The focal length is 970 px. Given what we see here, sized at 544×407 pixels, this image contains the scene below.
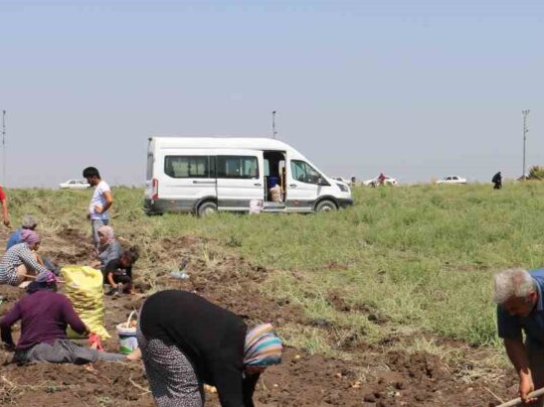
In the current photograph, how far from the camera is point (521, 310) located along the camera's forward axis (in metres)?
5.86

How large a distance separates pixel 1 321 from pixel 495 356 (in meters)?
4.61

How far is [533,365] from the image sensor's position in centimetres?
640

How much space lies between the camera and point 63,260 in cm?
1577

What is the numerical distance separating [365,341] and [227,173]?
14.9 meters

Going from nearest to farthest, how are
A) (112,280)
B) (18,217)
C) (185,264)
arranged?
1. (112,280)
2. (185,264)
3. (18,217)

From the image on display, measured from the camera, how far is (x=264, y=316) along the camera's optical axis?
11426mm

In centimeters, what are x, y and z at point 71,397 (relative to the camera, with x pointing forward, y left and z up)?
(787, 164, -159)

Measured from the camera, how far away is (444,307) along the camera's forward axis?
11.3 metres

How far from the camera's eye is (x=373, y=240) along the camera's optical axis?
711 inches

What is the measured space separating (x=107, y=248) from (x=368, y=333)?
4000mm

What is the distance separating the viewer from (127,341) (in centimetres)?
929

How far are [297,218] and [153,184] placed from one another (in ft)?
13.9

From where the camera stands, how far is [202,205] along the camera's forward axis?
24.6m

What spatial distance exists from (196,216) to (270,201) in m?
2.10

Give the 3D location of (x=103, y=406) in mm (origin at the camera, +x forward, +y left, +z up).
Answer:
(7746, 1352, -1637)

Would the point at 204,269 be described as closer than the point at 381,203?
Yes

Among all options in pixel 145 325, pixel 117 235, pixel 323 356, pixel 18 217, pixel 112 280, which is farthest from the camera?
pixel 18 217

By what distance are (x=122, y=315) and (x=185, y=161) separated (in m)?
13.1

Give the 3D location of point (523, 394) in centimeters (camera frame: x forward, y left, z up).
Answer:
(617, -162, -123)

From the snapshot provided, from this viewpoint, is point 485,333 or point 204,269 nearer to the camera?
point 485,333

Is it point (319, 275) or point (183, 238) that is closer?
point (319, 275)

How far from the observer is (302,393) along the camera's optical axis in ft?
27.7
